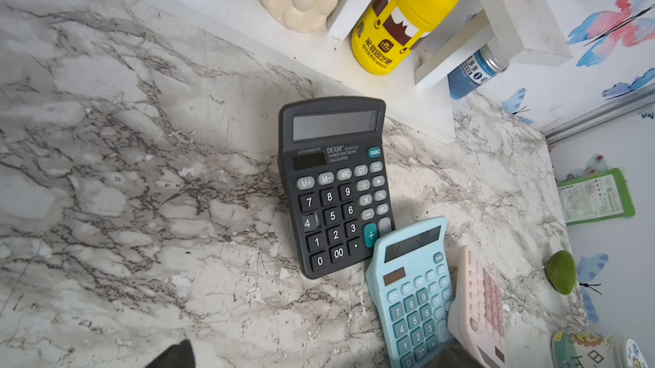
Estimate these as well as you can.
Prompt: After turning this image 90 degrees to the right, is the pink calculator seen at [475, 316] in the top or bottom half?
Response: bottom

Prompt: A point further along the ray from the pink calculator seen at [475, 316] past the black calculator seen at [333, 169] lies on which side of the black calculator seen at [333, 169], left or right?
Response: left

